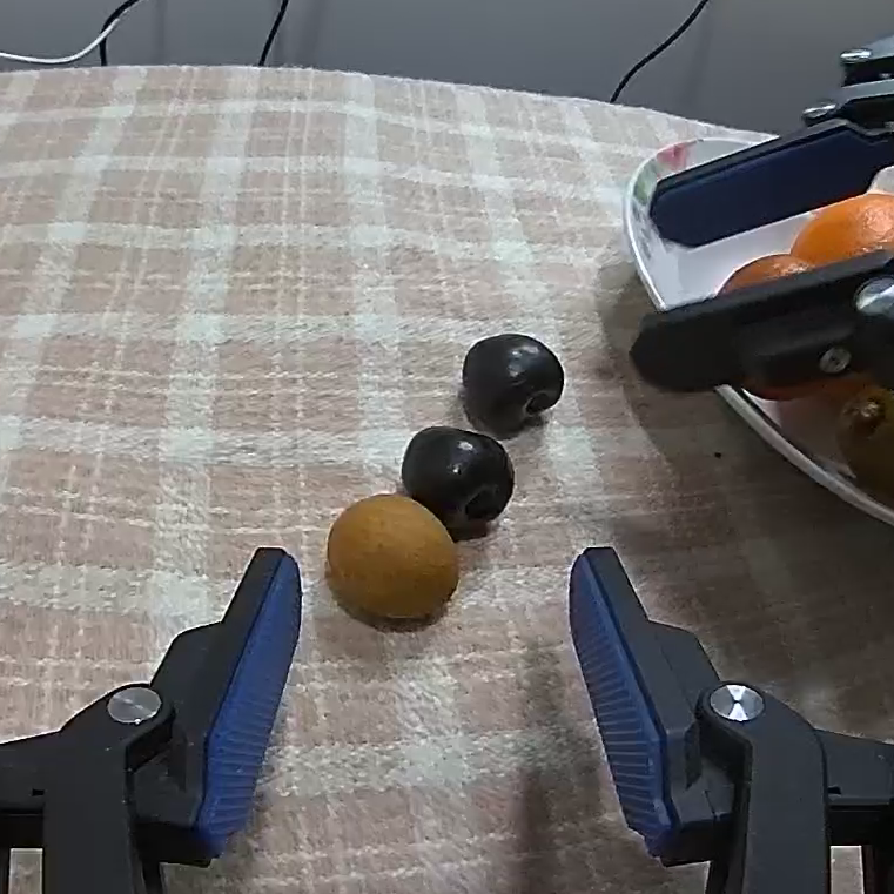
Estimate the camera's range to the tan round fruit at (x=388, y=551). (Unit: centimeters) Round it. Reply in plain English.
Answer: Estimated at 14cm.
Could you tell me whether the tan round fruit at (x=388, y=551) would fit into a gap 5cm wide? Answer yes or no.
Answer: yes
